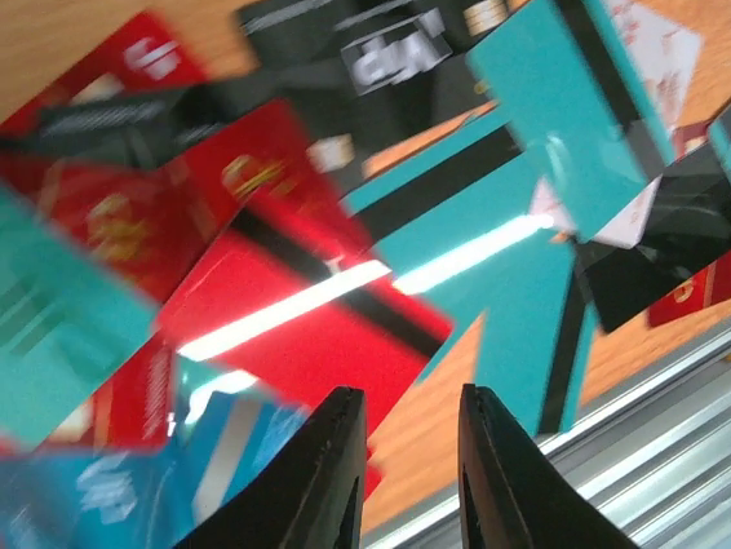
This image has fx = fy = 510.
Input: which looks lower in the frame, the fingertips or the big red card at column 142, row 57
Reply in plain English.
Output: The fingertips are lower in the frame.
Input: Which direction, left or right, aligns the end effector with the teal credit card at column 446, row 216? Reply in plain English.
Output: Right for the teal credit card at column 446, row 216.
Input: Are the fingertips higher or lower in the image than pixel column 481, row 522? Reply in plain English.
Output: In the image, the fingertips appear higher than pixel column 481, row 522.
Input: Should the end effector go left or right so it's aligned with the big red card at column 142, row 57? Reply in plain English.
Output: That's left.
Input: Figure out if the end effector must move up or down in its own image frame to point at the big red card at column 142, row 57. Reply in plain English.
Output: Camera frame says up.
